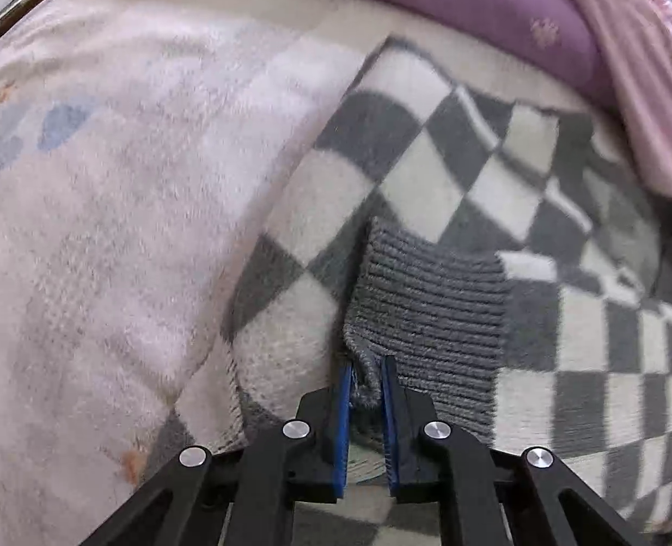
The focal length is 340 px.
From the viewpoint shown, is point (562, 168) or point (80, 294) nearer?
point (80, 294)

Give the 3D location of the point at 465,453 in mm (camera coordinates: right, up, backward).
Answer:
(29, -41, -64)

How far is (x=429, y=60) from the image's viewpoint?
0.168 metres

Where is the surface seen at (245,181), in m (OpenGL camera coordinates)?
(-0.053, 0.053, -0.186)

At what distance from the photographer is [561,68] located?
0.255m

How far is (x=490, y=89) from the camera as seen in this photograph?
0.242 metres

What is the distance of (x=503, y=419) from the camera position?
0.126 metres

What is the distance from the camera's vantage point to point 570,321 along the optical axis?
148 millimetres

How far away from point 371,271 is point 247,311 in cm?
5.3

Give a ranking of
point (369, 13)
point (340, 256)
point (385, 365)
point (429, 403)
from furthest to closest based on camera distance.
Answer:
1. point (369, 13)
2. point (340, 256)
3. point (385, 365)
4. point (429, 403)

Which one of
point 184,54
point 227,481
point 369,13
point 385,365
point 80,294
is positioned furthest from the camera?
point 369,13

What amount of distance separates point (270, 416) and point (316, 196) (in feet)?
0.302

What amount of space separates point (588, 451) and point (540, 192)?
0.178 meters

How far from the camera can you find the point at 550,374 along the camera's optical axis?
13.6 centimetres

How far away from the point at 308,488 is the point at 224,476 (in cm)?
2.0

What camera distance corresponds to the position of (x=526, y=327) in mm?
140

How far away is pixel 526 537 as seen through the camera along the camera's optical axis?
0.047 meters

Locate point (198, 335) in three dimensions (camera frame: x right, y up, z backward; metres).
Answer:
(-0.071, -0.031, -0.158)

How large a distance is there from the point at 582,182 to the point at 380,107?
0.198 meters

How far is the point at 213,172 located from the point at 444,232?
0.454ft

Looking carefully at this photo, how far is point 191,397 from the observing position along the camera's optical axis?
0.133 m

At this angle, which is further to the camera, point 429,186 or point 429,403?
point 429,186

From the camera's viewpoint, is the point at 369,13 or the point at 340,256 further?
the point at 369,13
